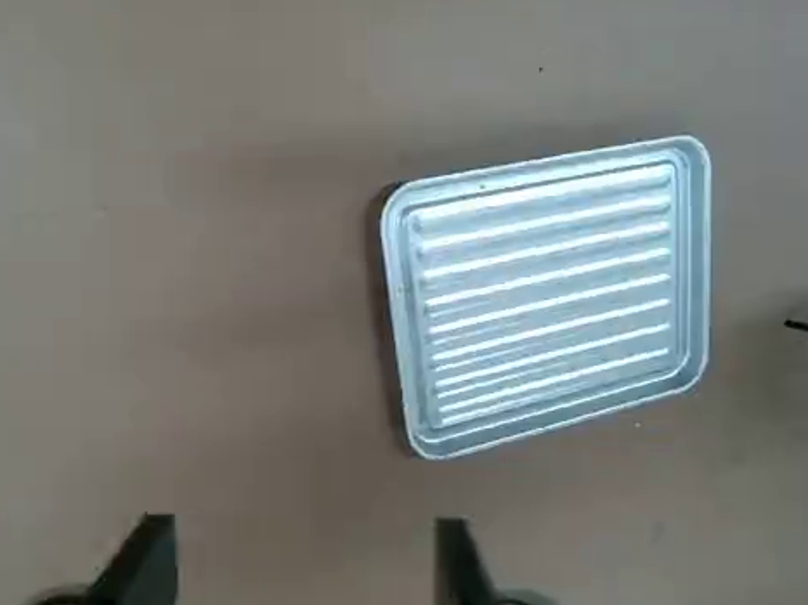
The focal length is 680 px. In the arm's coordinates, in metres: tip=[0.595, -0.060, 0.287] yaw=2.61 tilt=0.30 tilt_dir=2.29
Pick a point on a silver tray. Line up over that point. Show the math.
Silver tray: pixel (552, 278)
Going straight down, the gripper lands at: (212, 312)
Offset right in the picture ≈ 0.242 m
Offset up in the picture ≈ 0.012 m
Picture right, in the arm's axes = (cos(yaw), sin(yaw)) = (cos(2.61), sin(2.61)) = (-0.862, 0.507)
Picture up, in the arm's axes = (-sin(yaw), cos(yaw)) = (-0.507, -0.862)
Move = offset right × picture right + offset up × picture up = 0.242 × (-0.862, 0.507) + 0.012 × (-0.507, -0.862) = (-0.215, 0.112) m
Goal = tip + move = (0.595, -0.060) + (-0.215, 0.112) = (0.380, 0.052) m
Distance to move = √((-0.215)² + 0.112²) = 0.242 m
Lined up before the move (within 0.02 m)? 0.242 ≥ 0.02, so no
